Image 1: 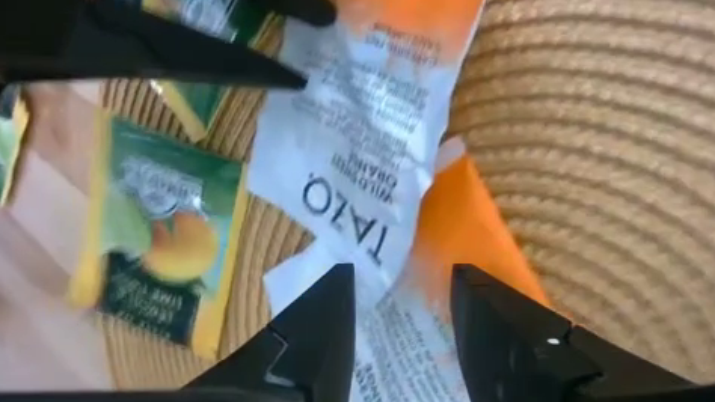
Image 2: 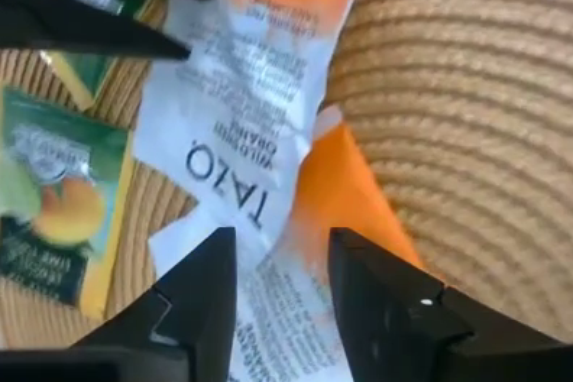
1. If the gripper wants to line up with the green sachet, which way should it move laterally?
left
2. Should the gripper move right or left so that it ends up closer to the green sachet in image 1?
left
